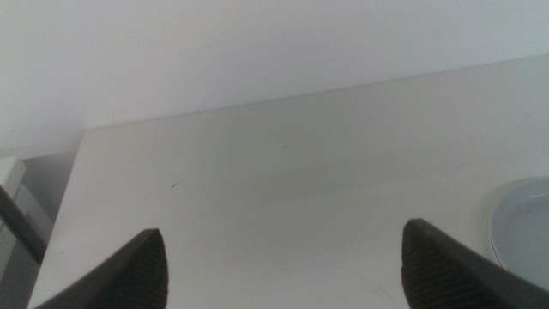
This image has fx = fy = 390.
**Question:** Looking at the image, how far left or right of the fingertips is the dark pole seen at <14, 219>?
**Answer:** The side offset from the fingertips to the dark pole seen at <14, 219> works out to 0.271 meters to the left.

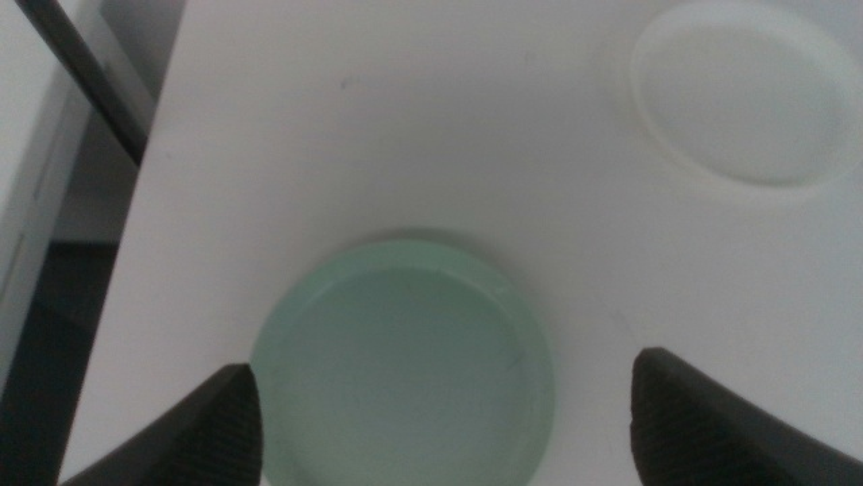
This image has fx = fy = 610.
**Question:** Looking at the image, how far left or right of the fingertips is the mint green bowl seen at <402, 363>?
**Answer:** The side offset from the fingertips to the mint green bowl seen at <402, 363> works out to 0.023 meters to the left.

